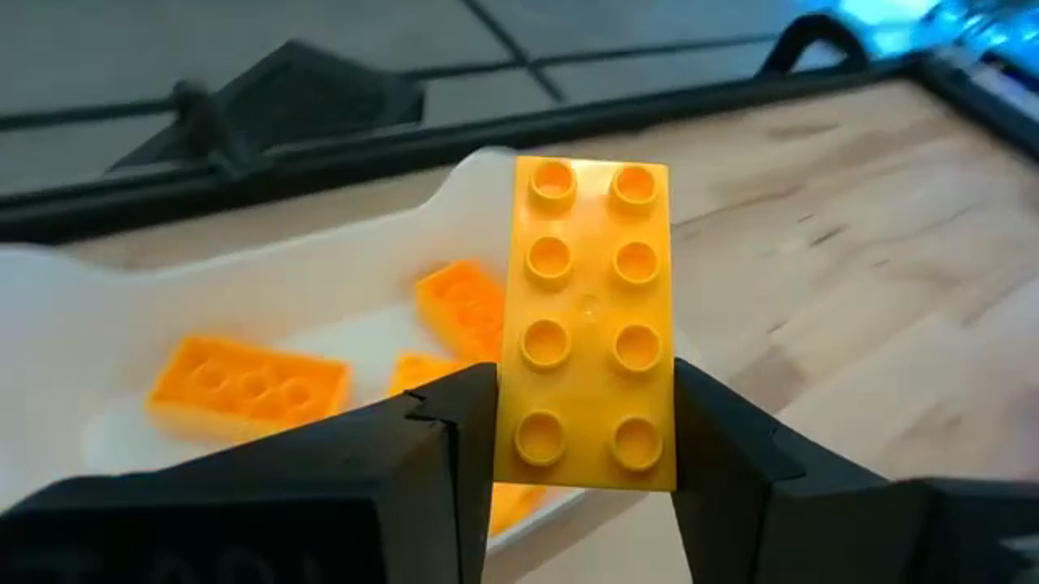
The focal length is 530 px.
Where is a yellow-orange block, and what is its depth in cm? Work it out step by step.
Pixel: (591, 351)
Edges: (584, 486), (600, 161)
Apparent size = sqrt((600 - 584)^2 + (486 - 161)^2) = 325 px
Actual size ≈ 6.2 cm
Depth = focal length * actual size / apparent size = 530 * 6.2 / 325 = 10.1 cm
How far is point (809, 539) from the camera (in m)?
0.046
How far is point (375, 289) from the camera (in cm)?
24.8
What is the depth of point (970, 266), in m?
0.404
